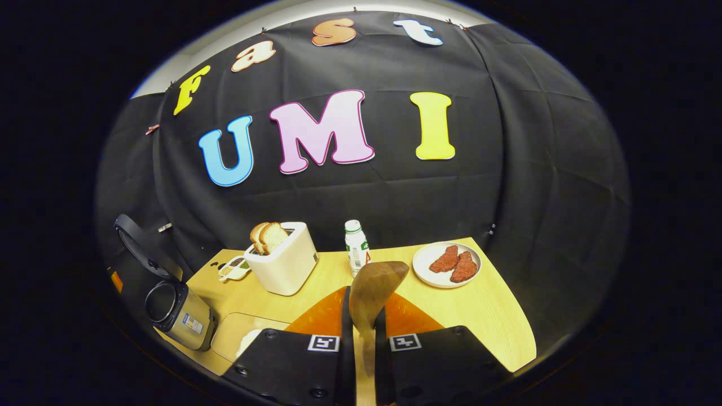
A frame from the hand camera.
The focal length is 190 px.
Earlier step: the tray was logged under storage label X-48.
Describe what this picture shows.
A fisheye view of a gripper holding a wooden utensil over a light wood table with kitchen items, in front of a black curtain decorated with colourful letters.

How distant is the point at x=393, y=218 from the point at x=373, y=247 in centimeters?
Roughly 18.6 centimeters.

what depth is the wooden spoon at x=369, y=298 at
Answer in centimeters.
Roughly 9.1 centimeters.

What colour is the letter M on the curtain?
Light purple-pink

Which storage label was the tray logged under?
X-48

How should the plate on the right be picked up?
Keep it level so the food doesn't slide off

